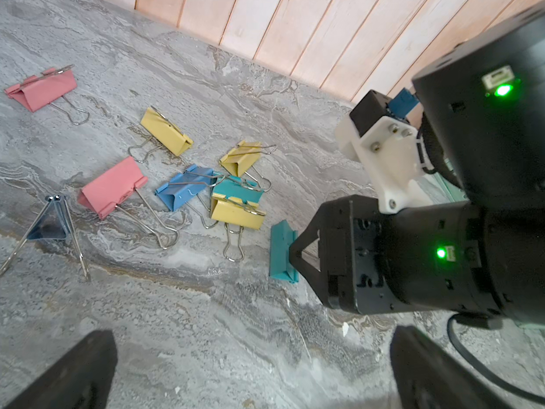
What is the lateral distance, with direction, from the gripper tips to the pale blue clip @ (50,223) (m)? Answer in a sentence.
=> The off-center distance of the pale blue clip @ (50,223) from the gripper centerline is 0.142 m to the left.
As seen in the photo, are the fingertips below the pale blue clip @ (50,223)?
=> Yes.
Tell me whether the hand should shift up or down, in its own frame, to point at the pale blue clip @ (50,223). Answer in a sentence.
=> To aim directly at the pale blue clip @ (50,223), the end effector must shift, in its own frame, down.
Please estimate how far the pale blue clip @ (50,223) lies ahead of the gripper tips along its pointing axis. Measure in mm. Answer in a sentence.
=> Moving straight along its axis, the tool tip reaches the level of the pale blue clip @ (50,223) after 106 mm.
